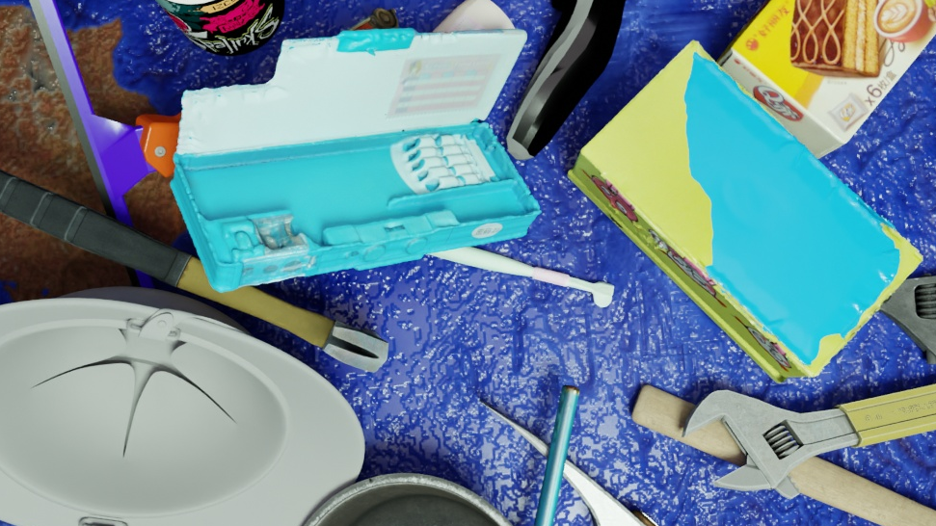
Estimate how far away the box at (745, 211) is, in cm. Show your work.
Opposite edges: (628, 101), (859, 329)
Physical span ≈ 22.9 cm
Span in pixels = √((859 - 628)² + (329 - 101)²) = 325 px
Focal length ≈ 880 px
Depth = focal length × physical span / span in pixels = 880 × 22.9 / 325 = 62.0 cm
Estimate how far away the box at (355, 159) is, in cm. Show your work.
Opposite edges: (171, 190), (498, 141)
Physical span ≈ 20.5 cm
Span in pixels = √((498 - 171)² + (190 - 141)²) = 331 px
Depth = focal length × physical span / span in pixels = 880 × 20.5 / 331 = 54.5 cm
